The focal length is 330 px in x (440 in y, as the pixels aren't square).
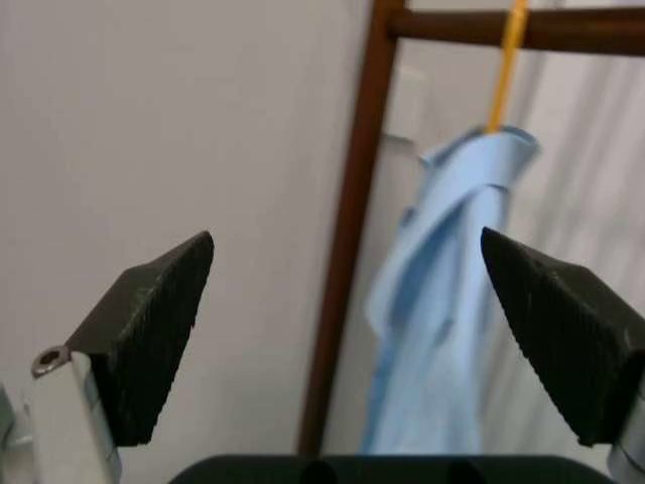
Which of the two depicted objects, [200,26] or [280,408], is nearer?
[200,26]

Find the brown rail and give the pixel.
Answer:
[474,25]

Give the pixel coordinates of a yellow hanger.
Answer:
(509, 39)

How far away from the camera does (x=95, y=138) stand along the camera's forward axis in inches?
18.37

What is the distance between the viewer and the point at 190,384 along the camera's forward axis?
0.61 metres

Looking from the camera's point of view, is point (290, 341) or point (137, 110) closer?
point (137, 110)

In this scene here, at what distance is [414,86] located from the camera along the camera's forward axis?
0.67 metres

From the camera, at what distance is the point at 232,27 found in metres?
0.48

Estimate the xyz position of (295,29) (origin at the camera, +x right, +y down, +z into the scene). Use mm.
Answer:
(-38, -251, 512)

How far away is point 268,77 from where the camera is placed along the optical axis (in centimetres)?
52.0

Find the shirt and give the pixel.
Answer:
(442, 303)

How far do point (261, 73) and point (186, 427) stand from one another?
507mm

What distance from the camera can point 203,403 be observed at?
0.63 metres

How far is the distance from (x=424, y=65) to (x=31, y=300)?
0.75 m

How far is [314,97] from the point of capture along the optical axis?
55.0 centimetres

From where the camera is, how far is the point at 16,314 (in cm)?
48.7

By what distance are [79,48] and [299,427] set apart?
25.44 inches

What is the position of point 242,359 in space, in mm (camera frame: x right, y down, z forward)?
(-150, 168, 630)

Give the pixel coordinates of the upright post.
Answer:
(348, 252)

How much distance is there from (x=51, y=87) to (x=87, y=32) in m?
0.07
